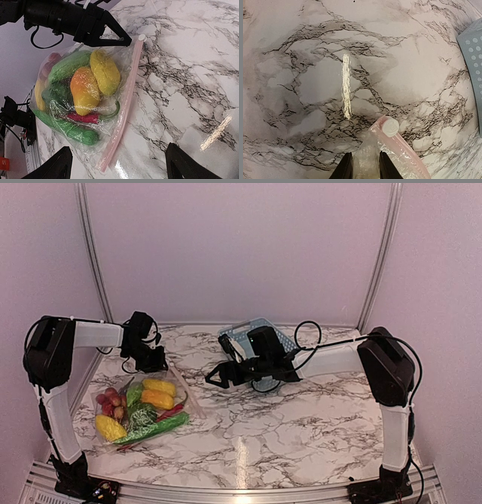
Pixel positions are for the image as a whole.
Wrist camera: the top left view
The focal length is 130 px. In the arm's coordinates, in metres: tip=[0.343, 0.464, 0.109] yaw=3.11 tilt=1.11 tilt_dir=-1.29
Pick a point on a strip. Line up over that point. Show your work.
Strip: at (123, 104)
Going straight down, the gripper lands at: (153, 153)
Offset right in the image ≈ -0.040 m
Offset up in the image ≈ 0.085 m
Image right, in the arm's axes = (cos(yaw), sin(yaw)) = (cos(3.11), sin(3.11)) = (-1.000, 0.032)
Image up, in the arm's axes = (-sin(yaw), cos(yaw)) = (-0.032, -1.000)
Move = offset right × image right + offset up × image up = -0.040 × (-1.000, 0.032) + 0.085 × (-0.032, -1.000) = (0.037, -0.086) m
Target = tip + move = (0.343, 0.464) + (0.037, -0.086) = (0.380, 0.378) m
Length of the move = √(0.037² + (-0.086)²) = 0.094 m
Lined up already (within 0.02 m)? 0.094 ≥ 0.02, so no
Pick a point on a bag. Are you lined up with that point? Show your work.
Bag: at (48, 100)
Going straight down, the gripper lands at: (153, 153)
Offset right in the image ≈ -0.193 m
Offset up in the image ≈ 0.105 m
Image right, in the arm's axes = (cos(yaw), sin(yaw)) = (cos(3.11), sin(3.11)) = (-1.000, 0.032)
Image up, in the arm's axes = (-sin(yaw), cos(yaw)) = (-0.032, -1.000)
Move = offset right × image right + offset up × image up = -0.193 × (-1.000, 0.032) + 0.105 × (-0.032, -1.000) = (0.190, -0.111) m
Target = tip + move = (0.343, 0.464) + (0.190, -0.111) = (0.533, 0.353) m
Length of the move = √(0.190² + (-0.111)²) = 0.220 m
Lined up (within 0.02 m)? 0.220 ≥ 0.02, so no
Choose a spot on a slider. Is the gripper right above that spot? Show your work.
Slider: at (142, 37)
Going straight down, the gripper lands at: (153, 153)
Offset right in the image ≈ 0.018 m, after correcting for the viewing angle (in raw pixels, the point is left of the landing spot)
Offset up in the image ≈ 0.211 m
Image right, in the arm's axes = (cos(yaw), sin(yaw)) = (cos(3.11), sin(3.11)) = (-1.000, 0.032)
Image up, in the arm's axes = (-sin(yaw), cos(yaw)) = (-0.032, -1.000)
Move = offset right × image right + offset up × image up = 0.018 × (-1.000, 0.032) + 0.211 × (-0.032, -1.000) = (-0.025, -0.210) m
Target = tip + move = (0.343, 0.464) + (-0.025, -0.210) = (0.318, 0.254) m
Length of the move = √((-0.025)² + (-0.210)²) = 0.211 m
Lined up (within 0.02 m)? 0.211 ≥ 0.02, so no
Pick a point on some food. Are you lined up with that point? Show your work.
Food: at (93, 82)
Going straight down, the gripper lands at: (153, 153)
Offset right in the image ≈ -0.087 m
Offset up in the image ≈ 0.131 m
Image right, in the arm's axes = (cos(yaw), sin(yaw)) = (cos(3.11), sin(3.11)) = (-1.000, 0.032)
Image up, in the arm's axes = (-sin(yaw), cos(yaw)) = (-0.032, -1.000)
Move = offset right × image right + offset up × image up = -0.087 × (-1.000, 0.032) + 0.131 × (-0.032, -1.000) = (0.083, -0.134) m
Target = tip + move = (0.343, 0.464) + (0.083, -0.134) = (0.426, 0.330) m
Length of the move = √(0.083² + (-0.134)²) = 0.158 m
Lined up (within 0.02 m)? 0.158 ≥ 0.02, so no
